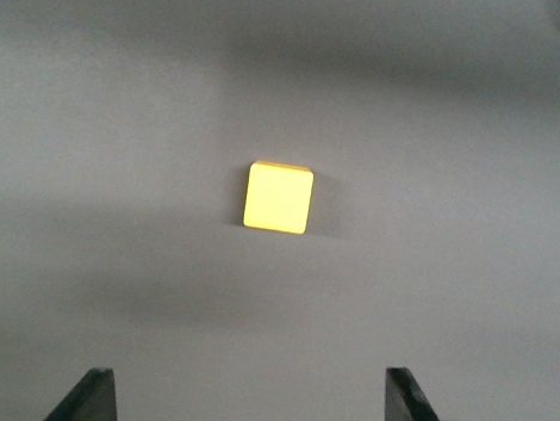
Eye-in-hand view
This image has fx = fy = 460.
**What does the block @ (280, 189) measure across?**
2.0 inches

